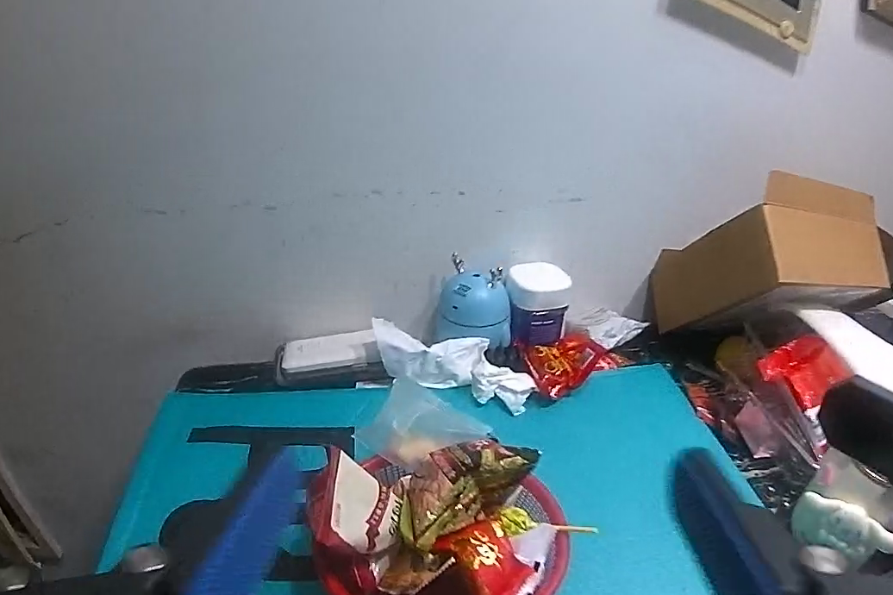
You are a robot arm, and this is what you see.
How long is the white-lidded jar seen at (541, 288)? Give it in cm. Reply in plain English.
From one end to the other, the white-lidded jar seen at (541, 288) is roughly 9.7 centimetres.
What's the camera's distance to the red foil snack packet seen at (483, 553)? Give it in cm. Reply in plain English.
The range from the camera to the red foil snack packet seen at (483, 553) is 30.4 centimetres.
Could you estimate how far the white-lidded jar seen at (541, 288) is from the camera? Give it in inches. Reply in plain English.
From the lens, the white-lidded jar seen at (541, 288) is about 23.4 inches away.
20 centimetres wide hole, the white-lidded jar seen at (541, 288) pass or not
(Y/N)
Y
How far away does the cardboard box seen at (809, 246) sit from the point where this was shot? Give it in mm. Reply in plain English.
The estimated depth of the cardboard box seen at (809, 246) from the camera is 491 millimetres.
